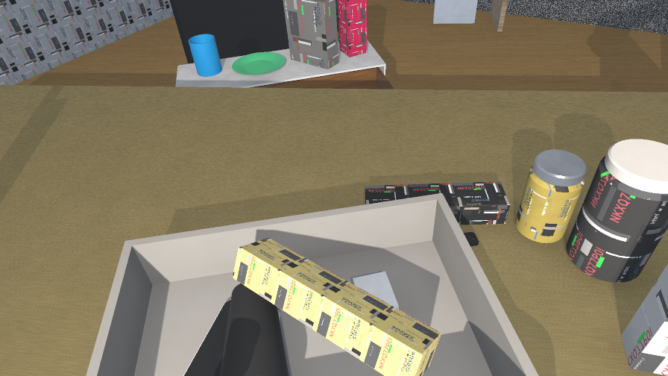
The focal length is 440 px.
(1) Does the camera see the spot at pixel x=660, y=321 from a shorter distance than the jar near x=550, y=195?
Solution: yes
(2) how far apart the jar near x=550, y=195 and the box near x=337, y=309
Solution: 29.2 cm
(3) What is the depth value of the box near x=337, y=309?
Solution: 39.7 cm
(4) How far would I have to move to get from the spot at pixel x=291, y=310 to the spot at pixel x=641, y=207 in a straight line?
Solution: 36.0 cm
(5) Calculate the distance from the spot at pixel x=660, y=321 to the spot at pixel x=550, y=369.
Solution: 10.9 cm
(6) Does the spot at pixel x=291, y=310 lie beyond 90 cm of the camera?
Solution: no
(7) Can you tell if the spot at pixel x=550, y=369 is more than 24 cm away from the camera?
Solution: yes
